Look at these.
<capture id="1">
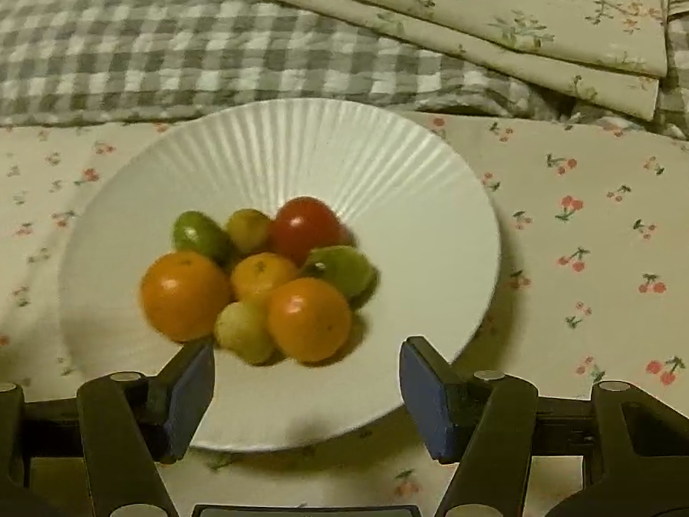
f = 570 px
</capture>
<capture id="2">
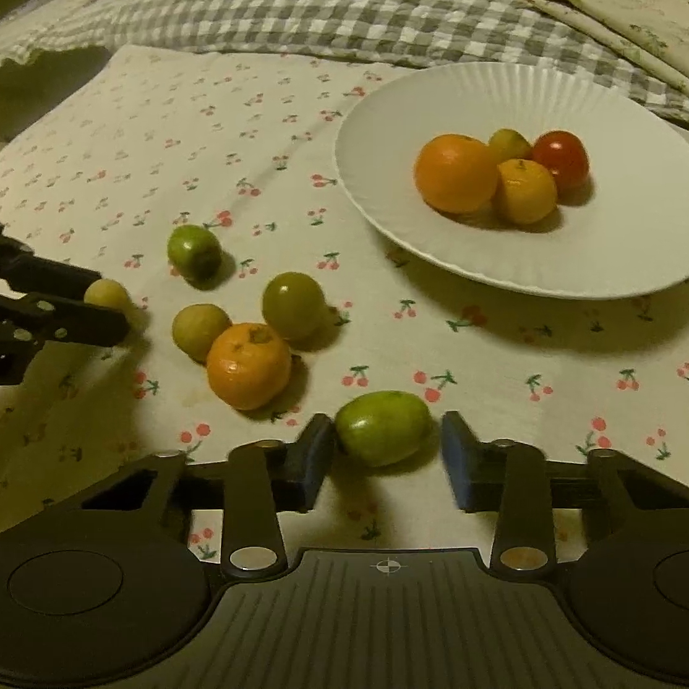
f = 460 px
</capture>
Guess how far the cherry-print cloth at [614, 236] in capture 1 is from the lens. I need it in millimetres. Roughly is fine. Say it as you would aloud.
Two hundred sixty-four millimetres
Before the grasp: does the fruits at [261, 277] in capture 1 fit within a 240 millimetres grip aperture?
Yes
